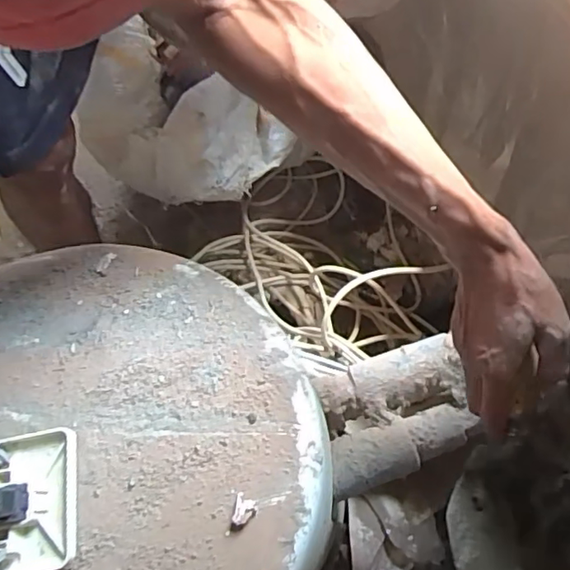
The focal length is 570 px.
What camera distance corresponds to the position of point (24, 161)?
0.57m

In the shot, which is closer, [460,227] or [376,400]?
[460,227]

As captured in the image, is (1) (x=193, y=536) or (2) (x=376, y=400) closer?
(1) (x=193, y=536)

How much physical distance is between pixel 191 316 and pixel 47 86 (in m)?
0.26

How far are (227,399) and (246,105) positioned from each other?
577 millimetres

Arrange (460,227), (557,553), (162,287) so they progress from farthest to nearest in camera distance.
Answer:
(557,553) → (162,287) → (460,227)

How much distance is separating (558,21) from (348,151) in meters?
0.29

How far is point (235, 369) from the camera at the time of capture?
15.75 inches

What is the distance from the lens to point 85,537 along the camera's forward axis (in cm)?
35.6

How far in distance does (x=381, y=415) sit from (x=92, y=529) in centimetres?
23.5

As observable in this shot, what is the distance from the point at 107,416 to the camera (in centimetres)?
38.7

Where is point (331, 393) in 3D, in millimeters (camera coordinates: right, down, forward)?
(43, 95, 488)

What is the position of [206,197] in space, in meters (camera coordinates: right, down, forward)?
(-0.106, -0.126, 0.865)

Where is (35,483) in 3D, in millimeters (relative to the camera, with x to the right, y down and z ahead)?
(-143, 118, 359)

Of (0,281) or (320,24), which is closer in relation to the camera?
(320,24)

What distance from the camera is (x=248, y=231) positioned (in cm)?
93.6

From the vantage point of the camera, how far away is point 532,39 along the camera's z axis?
0.54m

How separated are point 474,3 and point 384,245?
0.42 metres

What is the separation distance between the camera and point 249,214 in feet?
3.25

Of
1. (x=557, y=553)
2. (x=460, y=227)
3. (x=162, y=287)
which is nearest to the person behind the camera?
(x=460, y=227)

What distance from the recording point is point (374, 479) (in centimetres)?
46.7

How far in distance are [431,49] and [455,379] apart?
1.631 feet

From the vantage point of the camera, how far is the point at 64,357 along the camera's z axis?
0.41 meters
